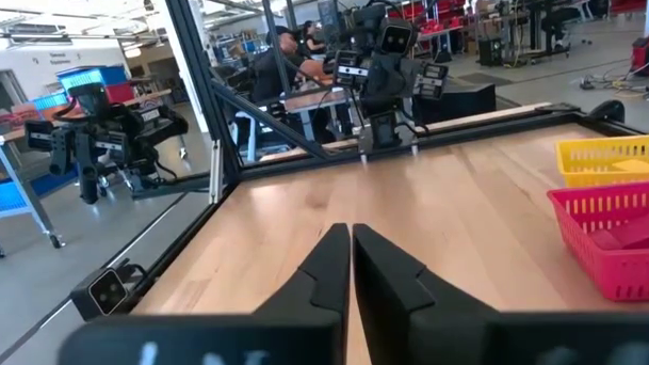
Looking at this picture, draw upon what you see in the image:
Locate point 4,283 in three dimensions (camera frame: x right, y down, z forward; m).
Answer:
(-2.277, 0.719, 2.399)

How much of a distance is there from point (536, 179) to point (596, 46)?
21.049 feet

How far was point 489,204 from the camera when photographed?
465 mm

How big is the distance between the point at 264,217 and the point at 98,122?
0.42 m

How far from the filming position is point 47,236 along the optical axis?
9.276 feet

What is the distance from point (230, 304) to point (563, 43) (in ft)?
20.95

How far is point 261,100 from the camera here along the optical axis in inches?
83.16

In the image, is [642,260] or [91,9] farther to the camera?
[91,9]

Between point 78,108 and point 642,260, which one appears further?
point 78,108

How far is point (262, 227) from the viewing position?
551mm

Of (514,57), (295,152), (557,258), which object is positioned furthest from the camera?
(514,57)

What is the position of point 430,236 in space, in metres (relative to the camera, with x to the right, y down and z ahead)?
(0.131, 0.067, 0.427)

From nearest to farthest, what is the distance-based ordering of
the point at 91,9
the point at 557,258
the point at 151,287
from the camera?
the point at 557,258, the point at 151,287, the point at 91,9

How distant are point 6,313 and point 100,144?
217.6cm

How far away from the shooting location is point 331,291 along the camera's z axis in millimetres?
63

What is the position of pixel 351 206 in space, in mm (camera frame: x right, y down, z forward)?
(43, 38, 553)

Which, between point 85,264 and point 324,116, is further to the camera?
point 85,264

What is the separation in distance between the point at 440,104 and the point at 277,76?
1231mm

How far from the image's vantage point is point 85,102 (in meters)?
0.68

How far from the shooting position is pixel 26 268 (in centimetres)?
254.5

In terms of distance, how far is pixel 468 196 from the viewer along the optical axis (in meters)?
0.50

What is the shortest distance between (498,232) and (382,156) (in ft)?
1.14

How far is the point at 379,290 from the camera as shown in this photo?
0.262 feet
